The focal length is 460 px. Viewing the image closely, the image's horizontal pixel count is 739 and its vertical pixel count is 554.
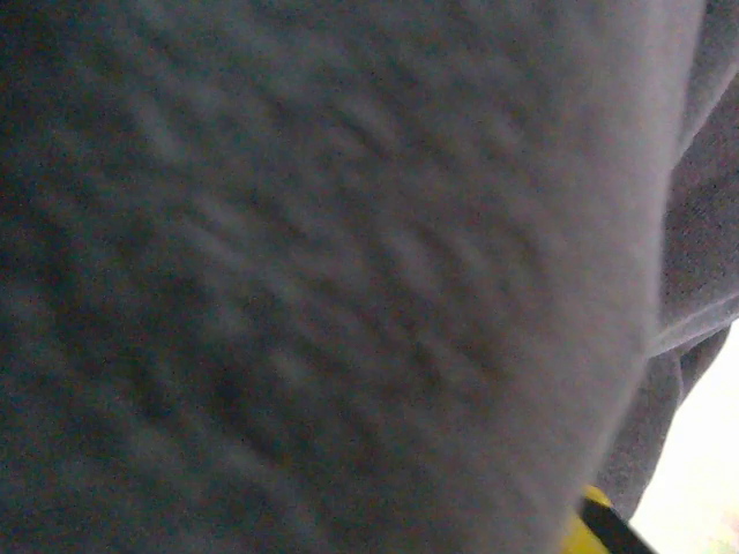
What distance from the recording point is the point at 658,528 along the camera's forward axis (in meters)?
0.22

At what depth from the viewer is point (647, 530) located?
0.21 m

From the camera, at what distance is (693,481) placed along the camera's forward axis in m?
0.23

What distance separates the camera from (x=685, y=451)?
0.22 m

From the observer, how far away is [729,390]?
237 mm

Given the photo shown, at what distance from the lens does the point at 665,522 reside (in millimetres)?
223

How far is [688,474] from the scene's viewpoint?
0.23m

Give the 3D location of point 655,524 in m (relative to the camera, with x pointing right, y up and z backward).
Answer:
(0.141, -0.119, -0.217)

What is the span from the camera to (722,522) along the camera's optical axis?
27.1cm

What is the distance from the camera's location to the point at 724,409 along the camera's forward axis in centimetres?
23.8
